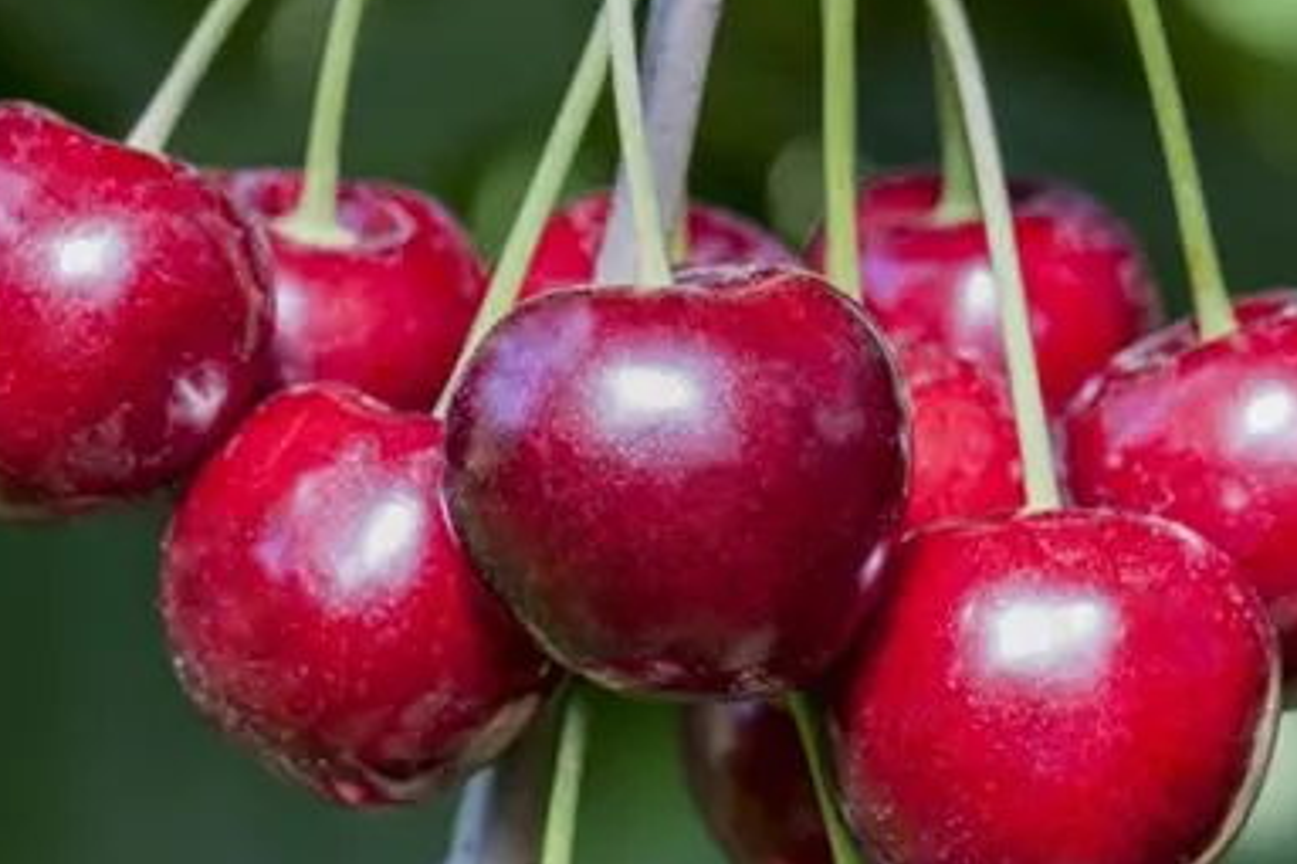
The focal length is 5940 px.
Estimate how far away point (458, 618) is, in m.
0.316
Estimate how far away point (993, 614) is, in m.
0.309
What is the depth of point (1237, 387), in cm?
32.5
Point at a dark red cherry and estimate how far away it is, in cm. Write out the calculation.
Location: (682, 476)
Opposite edges: (448, 465), (902, 489)
Size in the image = √((902 − 448)² + (489 − 465)²) = 455 px
True size ≈ 2.3 cm
Depth = focal length × true size ÷ size in the image = 5940 × 2.3 ÷ 455 = 30.0 cm
